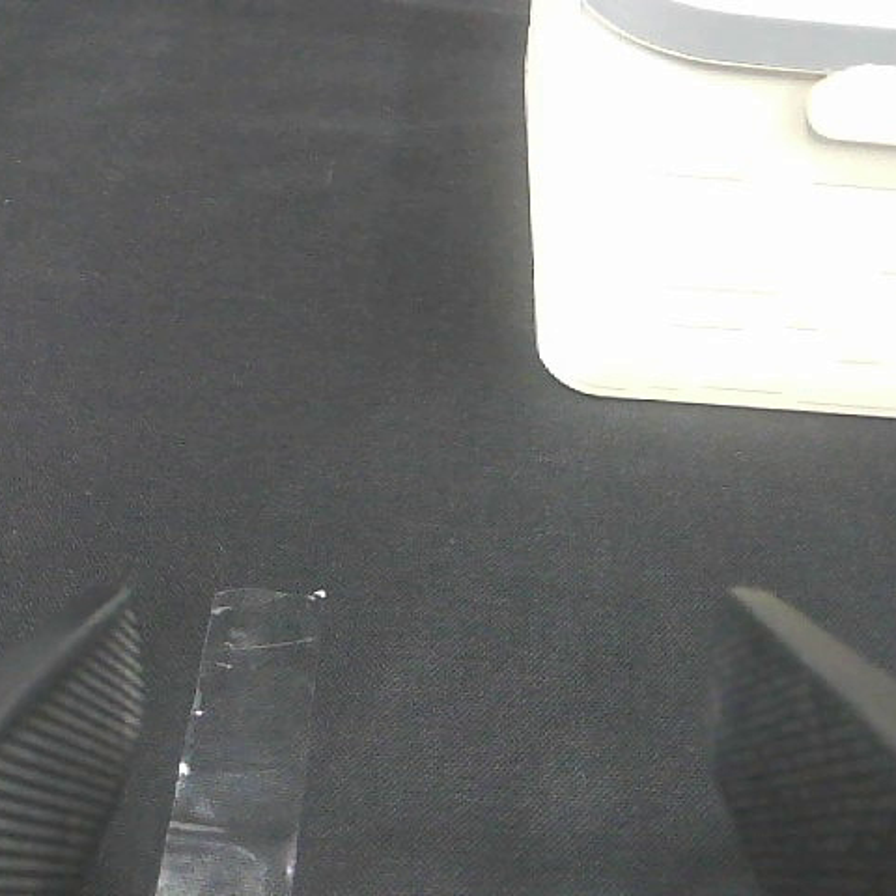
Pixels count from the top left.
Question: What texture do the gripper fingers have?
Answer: Fine parallel ridges

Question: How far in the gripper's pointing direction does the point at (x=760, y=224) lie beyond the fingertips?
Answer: 27.8 cm

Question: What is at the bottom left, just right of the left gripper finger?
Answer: It is a clear, shiny strip that looks like a piece of transparent tape or plastic.

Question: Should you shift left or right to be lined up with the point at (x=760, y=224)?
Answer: right

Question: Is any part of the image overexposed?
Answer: Yes, the white object at the top right

